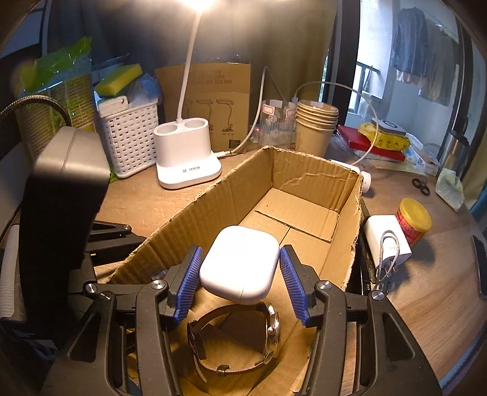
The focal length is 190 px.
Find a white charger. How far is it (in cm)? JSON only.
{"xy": [237, 271], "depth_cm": 10.1}
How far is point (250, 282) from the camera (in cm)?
9.6
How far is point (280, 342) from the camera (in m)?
0.12
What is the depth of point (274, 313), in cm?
10.8
